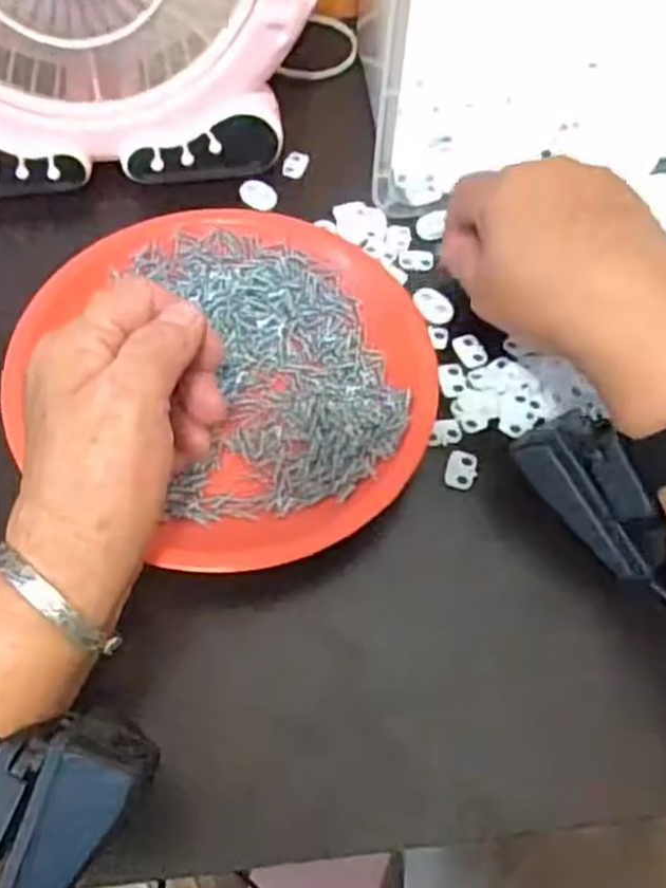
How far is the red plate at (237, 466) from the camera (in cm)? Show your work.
Endpoints: (0, 389), (439, 389)
Physical size ≈ 21.1 cm
Apparent size = 439 − 0 = 439 px
Focal length ≈ 790 px
Depth = focal length × physical size / apparent size = 790 × 21.1 / 439 = 38.0 cm
